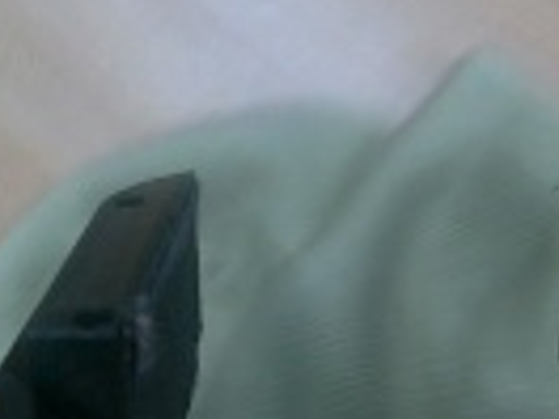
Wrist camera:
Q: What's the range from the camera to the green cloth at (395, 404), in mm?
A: Roughly 135 mm.
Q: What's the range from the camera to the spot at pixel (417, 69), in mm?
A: Roughly 158 mm.
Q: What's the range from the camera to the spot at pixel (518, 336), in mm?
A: Roughly 129 mm.
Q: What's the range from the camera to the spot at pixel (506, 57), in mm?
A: Roughly 160 mm.
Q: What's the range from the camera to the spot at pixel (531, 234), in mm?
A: Roughly 137 mm.
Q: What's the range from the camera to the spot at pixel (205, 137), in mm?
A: Roughly 150 mm.
